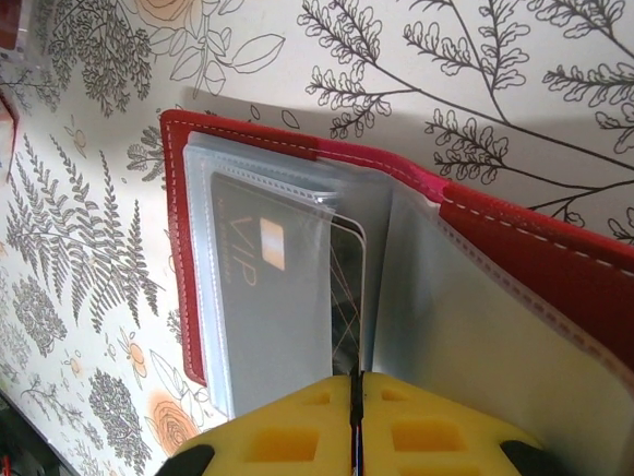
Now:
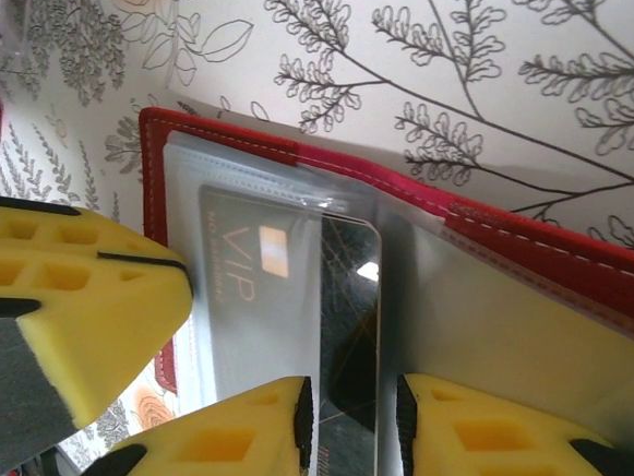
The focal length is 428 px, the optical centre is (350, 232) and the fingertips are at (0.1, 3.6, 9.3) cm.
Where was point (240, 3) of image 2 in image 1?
[272, 19]
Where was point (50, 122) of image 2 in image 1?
[69, 133]
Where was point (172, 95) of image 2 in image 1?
[200, 105]
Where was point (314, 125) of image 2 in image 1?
[345, 130]
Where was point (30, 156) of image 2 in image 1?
[45, 167]
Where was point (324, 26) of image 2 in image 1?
[356, 40]
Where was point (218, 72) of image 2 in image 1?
[249, 83]
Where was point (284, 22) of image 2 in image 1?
[316, 36]
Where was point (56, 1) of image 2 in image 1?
[81, 17]
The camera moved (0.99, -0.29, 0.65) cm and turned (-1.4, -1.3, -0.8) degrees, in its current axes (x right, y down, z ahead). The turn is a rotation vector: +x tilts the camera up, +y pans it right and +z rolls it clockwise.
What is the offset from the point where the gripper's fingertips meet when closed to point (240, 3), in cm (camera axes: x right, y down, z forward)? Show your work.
Same point in image 1: (272, 19)
Lens distortion: small
Without the rotation = (272, 19) rotated by (1.4, 1.3, 0.8) degrees = (284, 6)
Parallax in x = 284 - 240 = 44 px
Pixels from centre = 284 - 350 = -66 px
Depth = (focal length * move right - pixels from centre * move ahead) / parallax = (428 * 0.99 - (-66) * 0.65) / 44 = (423.72 - (-42.9)) / 44 = 466.62 / 44 = 10.6 cm
Right of the camera = (x - centre x) * depth / focal length = (240 - 350) * 10.6 / 428 = -2.7 cm
Down from the camera = (y - centre y) * depth / focal length = (3 - 232) * 10.6 / 428 = -5.7 cm
Offset = (right, down, depth) - fingertips = (-2.7, -5.7, 10.6) - (0.1, 3.6, 9.3) = (-2.8, -9.3, 1.3) cm
Is that point where the fingertips would close? no
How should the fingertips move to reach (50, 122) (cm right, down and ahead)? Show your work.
Same point in image 1: (69, 133)
Lens distortion: small
Without the rotation = (69, 133) rotated by (1.4, 1.3, 0.8) degrees = (83, 120)
Parallax in x = 83 - 50 = 33 px
Pixels from centre = 83 - 350 = -267 px
Depth = (focal length * move right - pixels from centre * move ahead) / parallax = (428 * 0.99 - (-267) * 0.65) / 33 = (423.72 - (-173.55)) / 33 = 597.27 / 33 = 18.1 cm
Right of the camera ~ -12.9 cm
Down from the camera ~ -4.7 cm
Offset = (right, down, depth) - fingertips = (-12.9, -4.7, 18.1) - (0.1, 3.6, 9.3) = (-13.0, -8.3, 8.8) cm
Is that point where the fingertips would close? no
